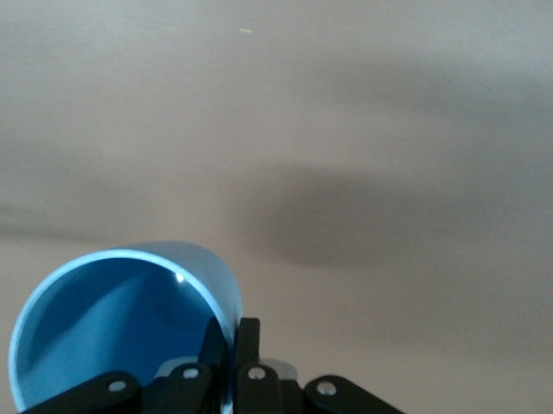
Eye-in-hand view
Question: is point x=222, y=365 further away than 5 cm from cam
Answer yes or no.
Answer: Yes

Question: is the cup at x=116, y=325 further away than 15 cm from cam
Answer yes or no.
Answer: Yes

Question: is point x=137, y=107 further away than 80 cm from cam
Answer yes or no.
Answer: No

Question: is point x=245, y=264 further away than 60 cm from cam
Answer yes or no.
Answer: No

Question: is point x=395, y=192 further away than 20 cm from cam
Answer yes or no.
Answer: Yes

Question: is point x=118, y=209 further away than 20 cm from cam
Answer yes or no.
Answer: Yes

